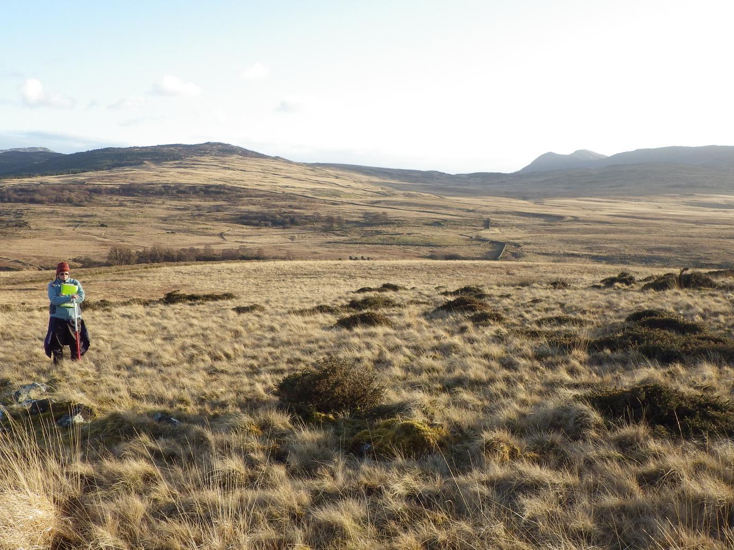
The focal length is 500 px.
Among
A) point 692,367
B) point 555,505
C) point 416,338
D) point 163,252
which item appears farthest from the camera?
point 163,252

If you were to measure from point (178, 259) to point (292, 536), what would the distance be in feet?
189

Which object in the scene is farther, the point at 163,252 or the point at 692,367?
the point at 163,252

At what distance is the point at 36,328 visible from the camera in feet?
52.0

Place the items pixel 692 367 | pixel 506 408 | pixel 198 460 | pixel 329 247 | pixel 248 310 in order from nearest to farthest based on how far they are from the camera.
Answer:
pixel 198 460 < pixel 506 408 < pixel 692 367 < pixel 248 310 < pixel 329 247

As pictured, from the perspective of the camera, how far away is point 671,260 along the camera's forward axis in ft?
166

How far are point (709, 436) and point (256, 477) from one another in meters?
4.96

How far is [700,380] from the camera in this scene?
7.99m

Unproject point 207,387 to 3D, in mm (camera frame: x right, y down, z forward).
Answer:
(-2882, 2032, 8765)

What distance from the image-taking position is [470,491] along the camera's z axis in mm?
4430

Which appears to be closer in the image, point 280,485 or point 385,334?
point 280,485

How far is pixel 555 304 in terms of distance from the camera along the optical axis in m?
19.5

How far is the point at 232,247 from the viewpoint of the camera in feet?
234

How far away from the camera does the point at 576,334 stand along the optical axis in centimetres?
1291

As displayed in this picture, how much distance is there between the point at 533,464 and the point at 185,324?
13793 millimetres

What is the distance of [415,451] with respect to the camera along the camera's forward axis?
5.52 metres

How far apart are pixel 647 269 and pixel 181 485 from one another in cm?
4655

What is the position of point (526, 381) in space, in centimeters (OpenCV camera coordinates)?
(271, 184, 850)

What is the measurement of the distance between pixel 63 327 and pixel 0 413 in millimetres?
4235

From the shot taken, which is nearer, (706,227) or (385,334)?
(385,334)

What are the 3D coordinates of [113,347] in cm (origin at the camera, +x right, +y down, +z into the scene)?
(-668, 191, 1278)

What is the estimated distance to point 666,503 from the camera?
4.04 metres

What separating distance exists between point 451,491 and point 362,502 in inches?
33.6
